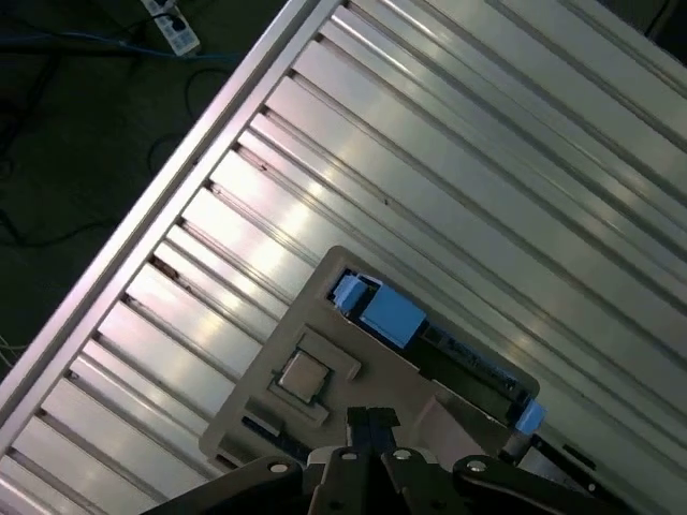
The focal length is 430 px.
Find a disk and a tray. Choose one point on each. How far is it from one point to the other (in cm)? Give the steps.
Disk: at (389, 312), depth: about 20.6 cm
Tray: at (310, 322), depth: about 35.4 cm
Offset in the image plane: about 5.5 cm
Depth offset = 35.4 - 20.6 = 14.8 cm
Straight-line distance = sqrt(offset in the image plane^2 + depth offset^2) = sqrt(5.5^2 + 14.8^2) = 15.8 cm
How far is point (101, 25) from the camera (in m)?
1.14
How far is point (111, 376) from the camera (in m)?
0.36
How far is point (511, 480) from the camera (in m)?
0.11
